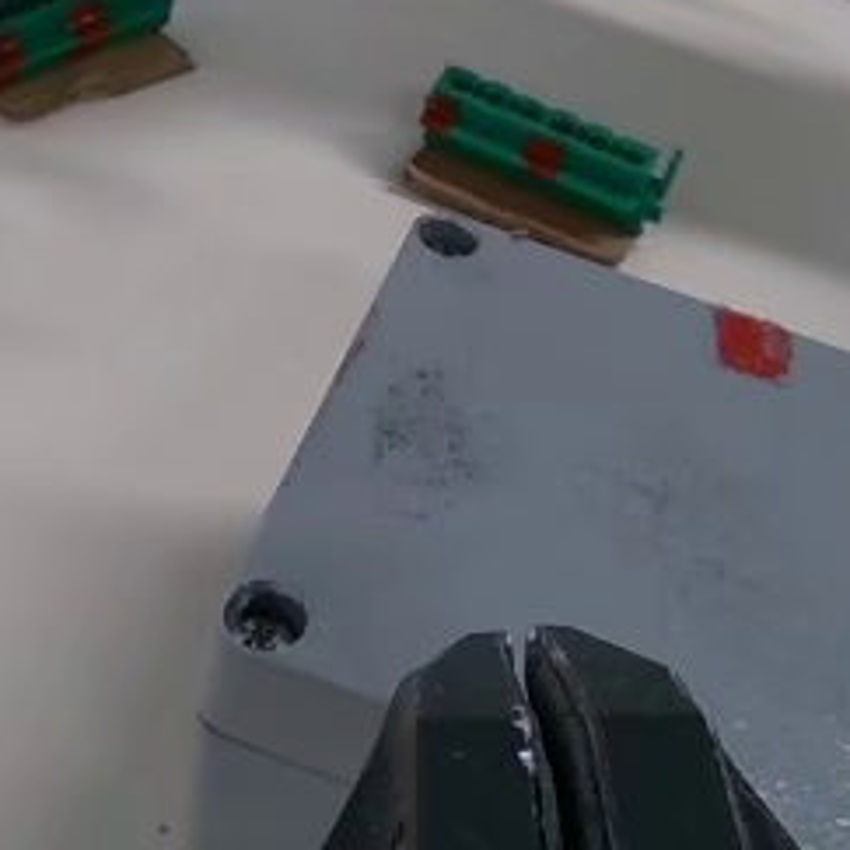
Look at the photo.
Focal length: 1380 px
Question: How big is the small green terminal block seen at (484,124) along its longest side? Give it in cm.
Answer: 4.7 cm.

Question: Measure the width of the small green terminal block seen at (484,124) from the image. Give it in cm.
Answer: 1.5 cm.

